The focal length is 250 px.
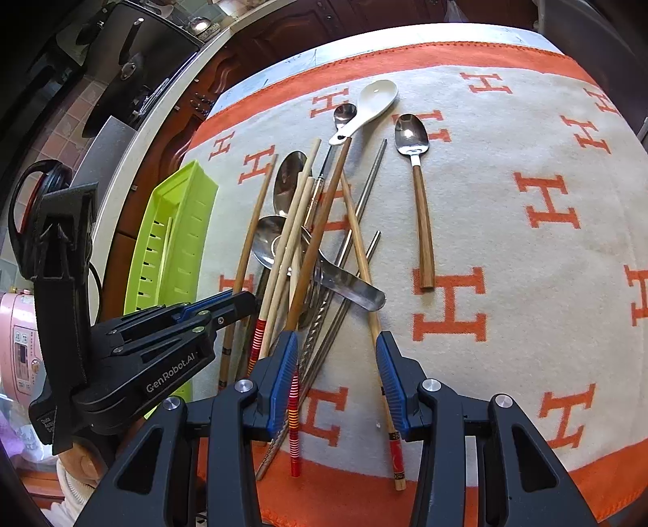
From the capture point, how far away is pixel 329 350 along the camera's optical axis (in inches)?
6.42

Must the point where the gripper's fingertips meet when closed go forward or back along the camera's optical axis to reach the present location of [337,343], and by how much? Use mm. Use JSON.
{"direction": "forward", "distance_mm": 33}

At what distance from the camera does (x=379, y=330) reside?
0.15 meters

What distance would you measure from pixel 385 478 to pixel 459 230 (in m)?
0.17

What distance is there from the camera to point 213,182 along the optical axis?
0.853 feet

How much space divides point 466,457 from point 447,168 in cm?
19.8

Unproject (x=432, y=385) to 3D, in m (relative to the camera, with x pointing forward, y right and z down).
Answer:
(0.076, 0.034, 0.037)

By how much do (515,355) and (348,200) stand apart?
0.15 m

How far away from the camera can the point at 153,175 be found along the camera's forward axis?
38.6cm

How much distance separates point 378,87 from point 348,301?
0.700 ft

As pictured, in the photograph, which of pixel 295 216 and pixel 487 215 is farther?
pixel 295 216

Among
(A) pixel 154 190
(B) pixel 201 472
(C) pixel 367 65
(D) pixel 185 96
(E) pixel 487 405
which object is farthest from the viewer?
(D) pixel 185 96

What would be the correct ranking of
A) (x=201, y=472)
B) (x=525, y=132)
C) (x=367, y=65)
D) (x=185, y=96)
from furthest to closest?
(x=185, y=96), (x=367, y=65), (x=201, y=472), (x=525, y=132)

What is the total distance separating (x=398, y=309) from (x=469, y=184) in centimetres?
10.3

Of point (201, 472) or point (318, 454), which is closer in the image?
point (318, 454)

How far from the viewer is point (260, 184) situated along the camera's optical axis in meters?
0.23

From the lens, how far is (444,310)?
14.0 cm

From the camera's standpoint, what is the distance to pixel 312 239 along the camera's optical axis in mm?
154

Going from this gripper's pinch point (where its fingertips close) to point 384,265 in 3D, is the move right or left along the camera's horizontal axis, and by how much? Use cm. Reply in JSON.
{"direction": "right", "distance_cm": 3.2}

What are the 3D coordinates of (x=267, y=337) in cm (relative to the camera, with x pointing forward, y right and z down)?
(17.0, -4.9, 4.2)

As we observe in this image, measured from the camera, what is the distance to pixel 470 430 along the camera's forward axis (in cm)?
6.4

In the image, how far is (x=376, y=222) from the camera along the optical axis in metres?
0.17

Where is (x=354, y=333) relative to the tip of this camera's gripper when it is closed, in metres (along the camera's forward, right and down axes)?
(0.030, 0.011, -0.001)

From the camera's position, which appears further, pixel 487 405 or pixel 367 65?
pixel 367 65

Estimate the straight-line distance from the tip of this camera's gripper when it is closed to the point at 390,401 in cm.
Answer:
5.0

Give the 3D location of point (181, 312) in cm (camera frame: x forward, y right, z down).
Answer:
(15.5, -11.2, 2.4)
